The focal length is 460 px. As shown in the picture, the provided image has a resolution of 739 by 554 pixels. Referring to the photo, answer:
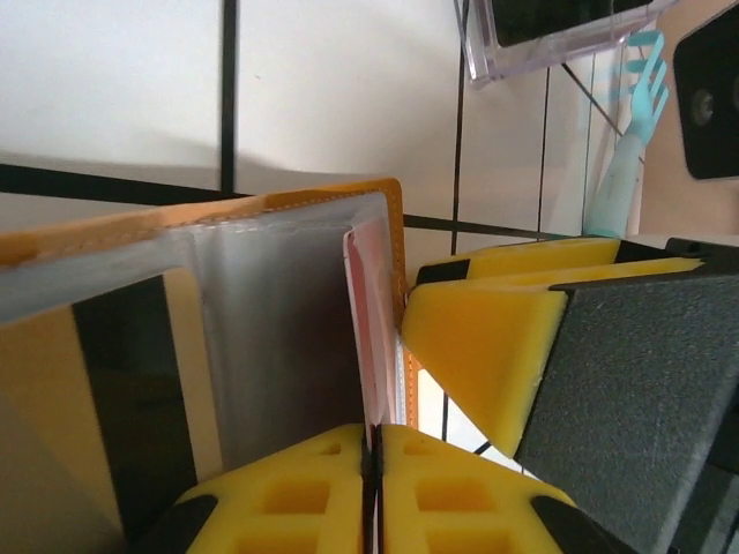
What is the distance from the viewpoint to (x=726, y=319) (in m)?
0.080

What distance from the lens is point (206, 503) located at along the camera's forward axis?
0.205 feet

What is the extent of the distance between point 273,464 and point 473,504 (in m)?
0.032

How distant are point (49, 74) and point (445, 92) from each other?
0.122 m

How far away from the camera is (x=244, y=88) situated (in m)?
0.093

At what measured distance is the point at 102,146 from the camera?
0.239 feet

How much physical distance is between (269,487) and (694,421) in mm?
77

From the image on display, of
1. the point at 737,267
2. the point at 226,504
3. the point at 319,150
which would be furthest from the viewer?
the point at 319,150

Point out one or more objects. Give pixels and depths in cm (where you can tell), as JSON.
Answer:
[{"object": "card holder", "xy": [231, 210], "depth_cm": 8.8}, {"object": "red card", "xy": [372, 335]}]

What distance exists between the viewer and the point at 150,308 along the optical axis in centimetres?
7.2

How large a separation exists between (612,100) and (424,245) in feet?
1.032

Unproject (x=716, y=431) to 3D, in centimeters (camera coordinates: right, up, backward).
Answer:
(6.6, -2.9, -8.6)

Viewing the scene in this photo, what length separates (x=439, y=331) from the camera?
0.348ft

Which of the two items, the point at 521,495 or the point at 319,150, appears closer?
the point at 521,495

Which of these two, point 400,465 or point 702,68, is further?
point 702,68

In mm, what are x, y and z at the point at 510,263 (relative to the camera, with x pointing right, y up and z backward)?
(43, 5, -138)

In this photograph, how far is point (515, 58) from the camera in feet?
0.576

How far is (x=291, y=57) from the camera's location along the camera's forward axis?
102 mm
